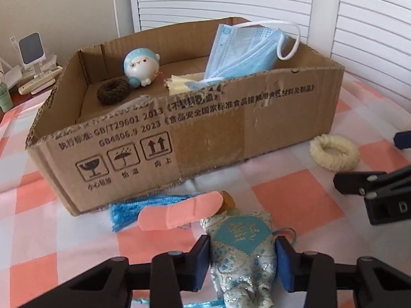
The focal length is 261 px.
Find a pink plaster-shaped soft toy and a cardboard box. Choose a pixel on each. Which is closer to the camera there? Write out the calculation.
Pink plaster-shaped soft toy: pixel (180, 213), depth ~ 16.5 cm
Cardboard box: pixel (247, 120), depth ~ 19.0 cm
Depths: 16.5 < 19.0
Closer: pink plaster-shaped soft toy
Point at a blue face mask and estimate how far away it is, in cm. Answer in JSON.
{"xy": [243, 54], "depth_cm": 20.3}
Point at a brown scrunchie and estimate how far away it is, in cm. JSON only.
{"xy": [113, 92], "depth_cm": 26.1}
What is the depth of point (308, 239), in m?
0.174
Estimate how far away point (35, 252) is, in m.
0.155
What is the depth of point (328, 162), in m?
0.217
